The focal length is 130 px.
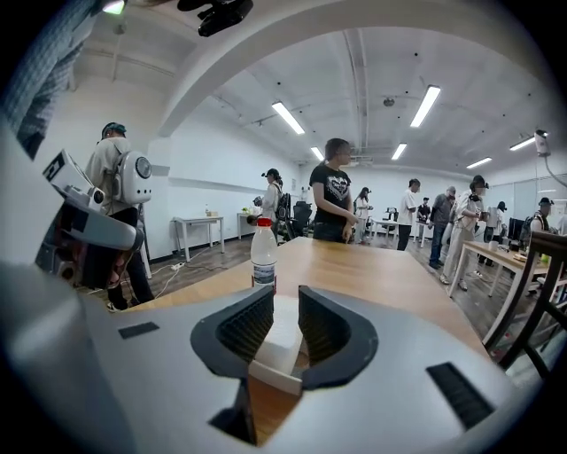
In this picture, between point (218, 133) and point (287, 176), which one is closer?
point (218, 133)

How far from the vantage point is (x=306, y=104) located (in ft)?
7.72

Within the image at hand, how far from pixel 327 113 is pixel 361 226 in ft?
10.57

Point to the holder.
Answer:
(270, 372)

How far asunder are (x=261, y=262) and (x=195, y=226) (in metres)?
2.79

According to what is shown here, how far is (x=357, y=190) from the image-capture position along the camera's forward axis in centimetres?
473.1

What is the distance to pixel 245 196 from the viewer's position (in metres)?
3.51

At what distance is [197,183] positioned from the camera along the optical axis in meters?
2.33

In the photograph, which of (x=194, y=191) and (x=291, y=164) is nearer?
(x=194, y=191)

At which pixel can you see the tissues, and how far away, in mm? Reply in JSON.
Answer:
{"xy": [283, 341], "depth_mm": 133}

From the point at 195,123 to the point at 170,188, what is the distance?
136.3 cm

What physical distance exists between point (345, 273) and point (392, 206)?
5.28 meters

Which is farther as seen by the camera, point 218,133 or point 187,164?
point 218,133

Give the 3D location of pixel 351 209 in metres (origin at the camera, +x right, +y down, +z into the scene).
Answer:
(0.569, -0.123, 1.052)

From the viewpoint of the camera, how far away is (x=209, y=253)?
242.6 cm

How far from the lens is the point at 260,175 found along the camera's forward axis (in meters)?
3.77

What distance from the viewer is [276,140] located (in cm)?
385.9

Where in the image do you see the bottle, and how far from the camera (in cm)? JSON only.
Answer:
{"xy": [263, 254], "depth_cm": 29.1}

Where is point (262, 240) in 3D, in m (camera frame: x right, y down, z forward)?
(-0.047, 0.037, 0.295)

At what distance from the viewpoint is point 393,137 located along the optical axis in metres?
3.02
